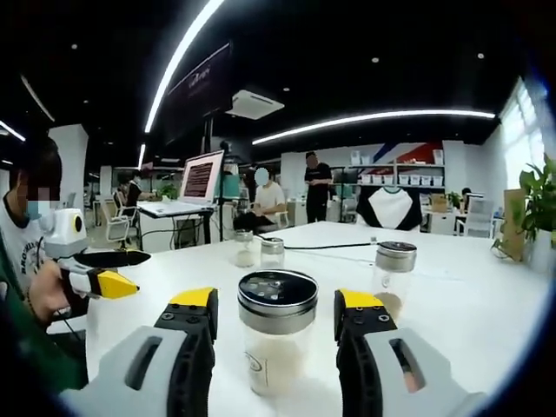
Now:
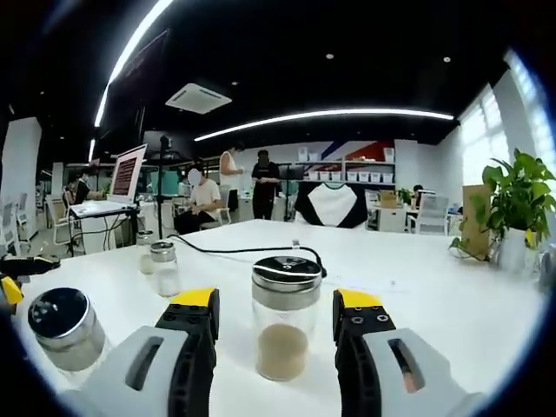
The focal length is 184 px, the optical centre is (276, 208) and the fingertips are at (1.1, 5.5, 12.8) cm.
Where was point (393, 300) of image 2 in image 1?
[436, 294]
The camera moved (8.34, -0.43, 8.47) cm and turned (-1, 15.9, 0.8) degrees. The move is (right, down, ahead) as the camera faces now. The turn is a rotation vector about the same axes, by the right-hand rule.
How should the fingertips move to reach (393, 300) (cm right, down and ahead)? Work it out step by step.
In image 1: (436, 294)
Lens distortion: too large to triangulate
Depth by eye: about 24.4 cm
Right of the camera: about 20.4 cm
Down from the camera: about 16.1 cm
Offset = (right, down, depth) - fingertips = (20.4, 16.1, 24.4) - (1.1, 5.5, 12.8) = (19.3, 10.6, 11.6) cm
Would closing now pinch that exact spot? no
